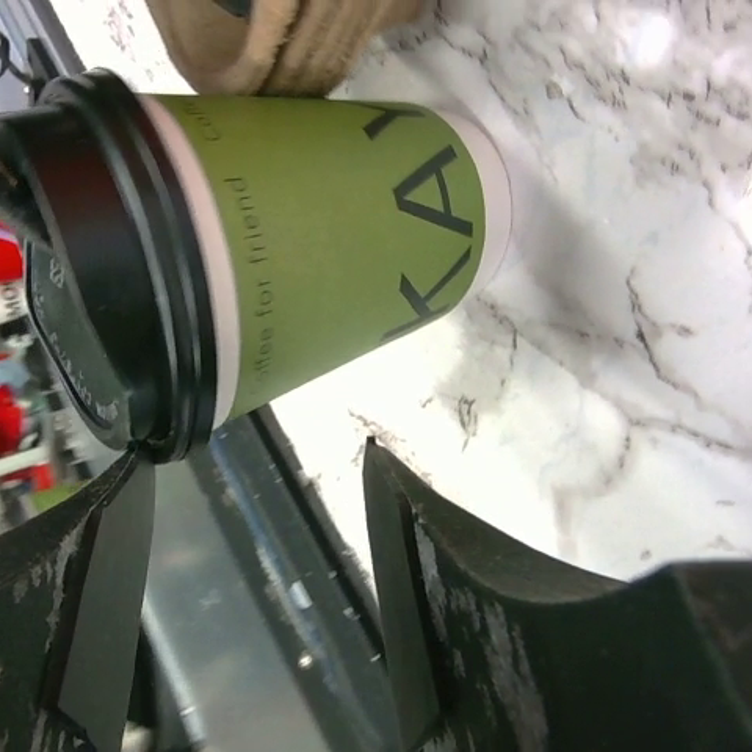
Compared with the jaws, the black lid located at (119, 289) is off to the left.
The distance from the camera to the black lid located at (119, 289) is 4.3 inches.
